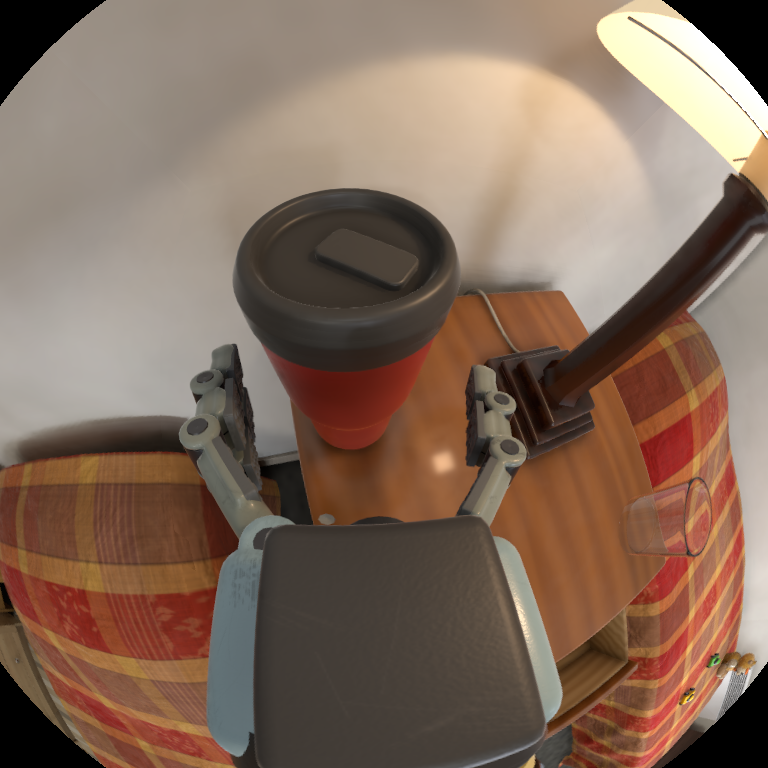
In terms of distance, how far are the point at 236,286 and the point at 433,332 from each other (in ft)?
0.213

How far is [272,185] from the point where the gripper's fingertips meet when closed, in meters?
0.157

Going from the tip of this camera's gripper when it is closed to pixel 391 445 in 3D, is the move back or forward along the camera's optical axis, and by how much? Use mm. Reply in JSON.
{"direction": "forward", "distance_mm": 89}

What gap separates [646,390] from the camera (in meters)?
0.478

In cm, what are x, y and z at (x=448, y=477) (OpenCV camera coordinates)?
(5.4, 7.8, 22.7)

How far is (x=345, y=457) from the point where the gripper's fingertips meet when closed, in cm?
10.4

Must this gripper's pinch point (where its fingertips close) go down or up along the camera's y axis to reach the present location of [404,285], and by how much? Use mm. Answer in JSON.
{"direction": "up", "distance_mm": 29}

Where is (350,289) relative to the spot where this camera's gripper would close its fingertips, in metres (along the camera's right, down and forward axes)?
(0.003, -0.027, -0.060)

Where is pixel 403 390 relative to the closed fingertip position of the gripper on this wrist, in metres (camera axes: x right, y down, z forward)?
(0.022, 0.005, -0.017)

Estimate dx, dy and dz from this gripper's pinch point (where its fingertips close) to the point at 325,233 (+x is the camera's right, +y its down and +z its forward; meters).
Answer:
(-0.009, -0.055, -0.048)

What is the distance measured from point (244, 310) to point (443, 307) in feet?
0.197

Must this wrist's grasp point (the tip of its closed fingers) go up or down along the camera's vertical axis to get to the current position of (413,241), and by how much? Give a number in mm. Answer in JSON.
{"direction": "up", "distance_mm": 51}

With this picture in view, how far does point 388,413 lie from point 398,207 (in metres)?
0.098

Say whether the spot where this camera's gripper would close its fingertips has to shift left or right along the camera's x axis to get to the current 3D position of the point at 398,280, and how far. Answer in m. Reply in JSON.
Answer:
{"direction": "right", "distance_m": 0.018}

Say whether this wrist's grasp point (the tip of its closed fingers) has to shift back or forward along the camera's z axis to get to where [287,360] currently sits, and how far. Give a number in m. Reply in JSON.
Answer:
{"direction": "back", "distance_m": 0.058}

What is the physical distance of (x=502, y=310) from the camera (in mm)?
312

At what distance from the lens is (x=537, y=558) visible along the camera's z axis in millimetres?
198

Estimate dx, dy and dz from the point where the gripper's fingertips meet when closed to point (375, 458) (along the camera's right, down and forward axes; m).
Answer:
(0.006, 0.063, 0.083)

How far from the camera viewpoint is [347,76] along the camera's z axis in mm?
100

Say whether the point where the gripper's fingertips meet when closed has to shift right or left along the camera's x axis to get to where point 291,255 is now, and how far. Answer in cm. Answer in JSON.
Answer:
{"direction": "left", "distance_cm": 1.9}
